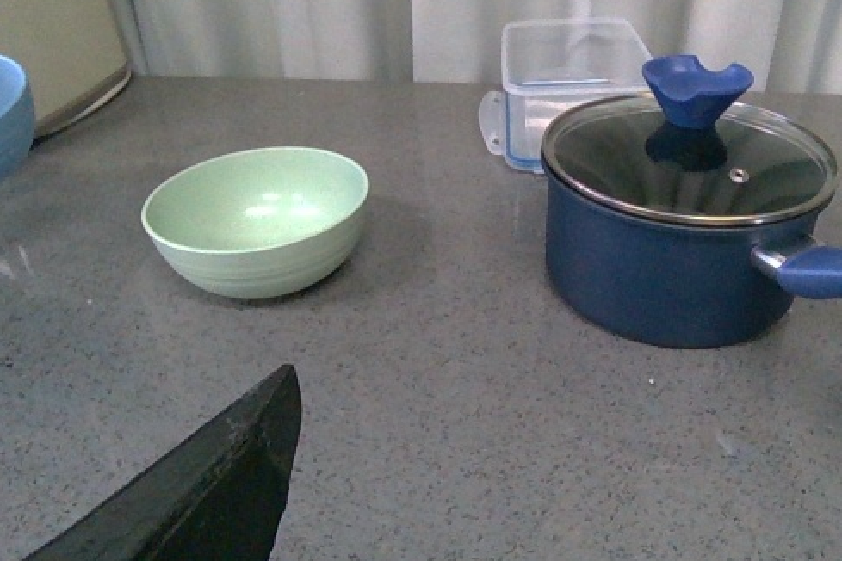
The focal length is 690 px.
How far must I push the gripper forward so the fingertips line up with the blue bowl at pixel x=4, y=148? -> 302 millimeters
Need the left-right offset of the blue bowl wrt the fingertips. -> left by 315 millimeters
